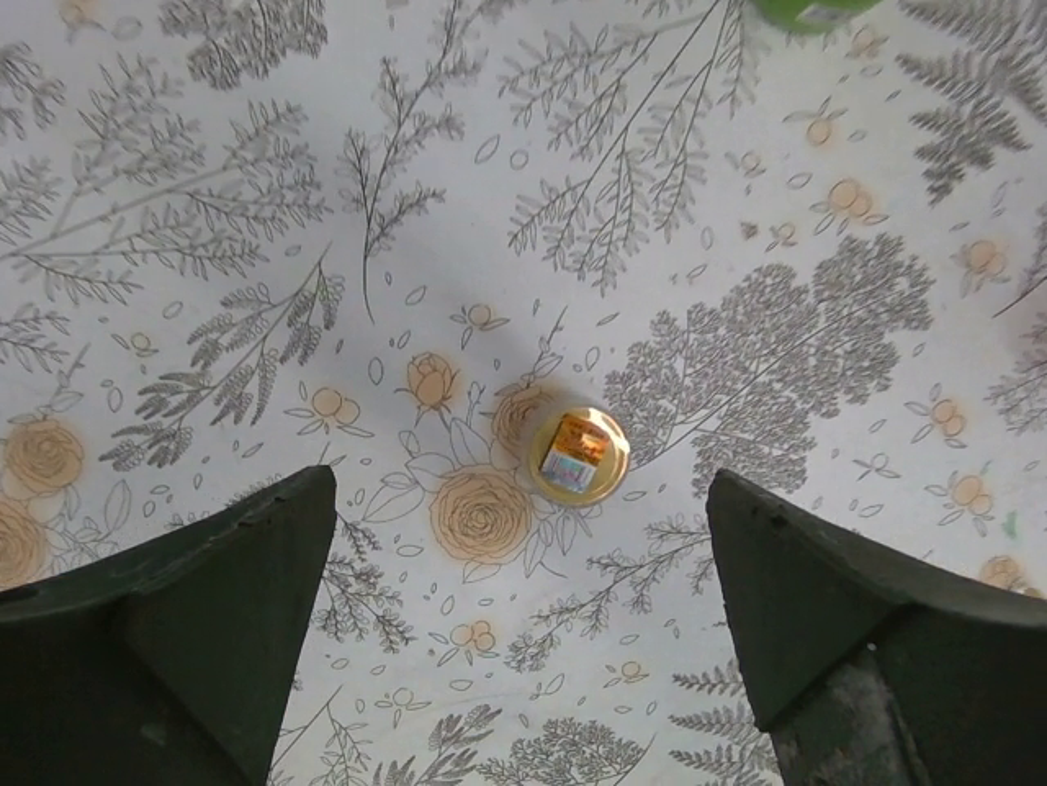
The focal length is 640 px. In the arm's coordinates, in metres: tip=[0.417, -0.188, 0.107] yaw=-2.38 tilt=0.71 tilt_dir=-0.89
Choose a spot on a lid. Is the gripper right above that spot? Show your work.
Lid: pixel (579, 446)
Going straight down, the gripper lands at: (503, 411)
Gap right in the picture ≈ 0.027 m
Gap up in the picture ≈ -0.009 m
Picture right, in the arm's axes = (cos(yaw), sin(yaw)) = (cos(-2.38), sin(-2.38)) = (-0.724, -0.690)
Picture up, in the arm's axes = (-sin(yaw), cos(yaw)) = (0.690, -0.724)
Move = gap right · picture right + gap up · picture up = 0.027 · (-0.724, -0.690) + (-0.009) · (0.690, -0.724) = (-0.026, -0.012) m
Target = tip + move = (0.417, -0.188) + (-0.026, -0.012) = (0.391, -0.200) m
Distance to move = √((-0.026)² + (-0.012)²) = 0.029 m
Lined up (within 0.02 m)? 0.029 ≥ 0.02, so no
